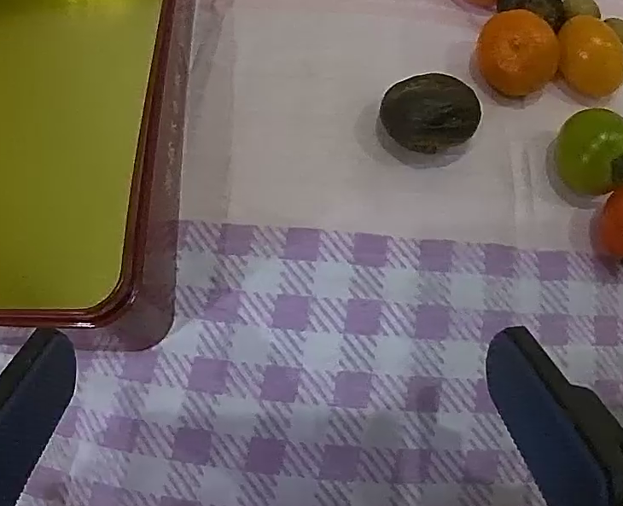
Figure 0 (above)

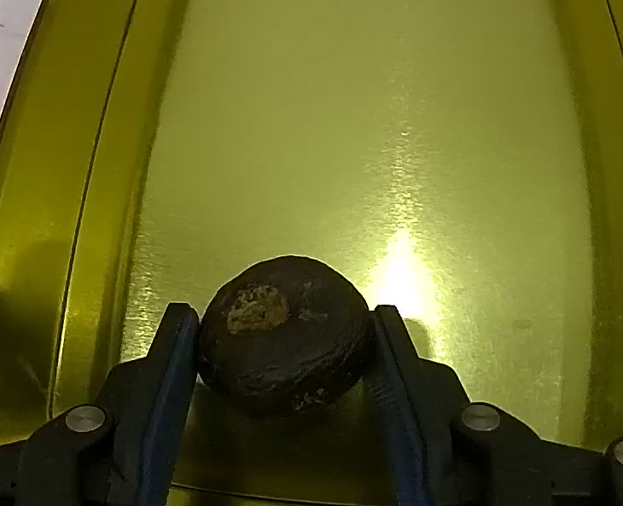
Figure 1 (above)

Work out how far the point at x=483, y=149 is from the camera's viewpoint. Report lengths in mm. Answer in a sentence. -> Measured from the camera, the point at x=483, y=149 is 148 mm away.
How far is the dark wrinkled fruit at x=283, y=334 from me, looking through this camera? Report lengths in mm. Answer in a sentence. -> Seen from the camera, the dark wrinkled fruit at x=283, y=334 lies at a depth of 107 mm.
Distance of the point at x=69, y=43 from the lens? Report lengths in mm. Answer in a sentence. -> The image puts the point at x=69, y=43 at a depth of 122 mm.
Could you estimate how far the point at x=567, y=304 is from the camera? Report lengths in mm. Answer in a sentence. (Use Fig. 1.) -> The depth of the point at x=567, y=304 is 137 mm.
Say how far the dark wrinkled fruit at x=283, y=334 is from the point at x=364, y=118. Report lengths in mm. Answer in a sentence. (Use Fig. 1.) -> The actual distance between the dark wrinkled fruit at x=283, y=334 and the point at x=364, y=118 is close to 75 mm.
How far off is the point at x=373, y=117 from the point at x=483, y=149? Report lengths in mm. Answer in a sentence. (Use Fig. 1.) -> The distance from the point at x=483, y=149 to the point at x=373, y=117 is 34 mm.
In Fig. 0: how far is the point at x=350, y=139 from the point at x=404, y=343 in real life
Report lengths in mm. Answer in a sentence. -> A straight line from the point at x=404, y=343 to the point at x=350, y=139 would be 87 mm long.
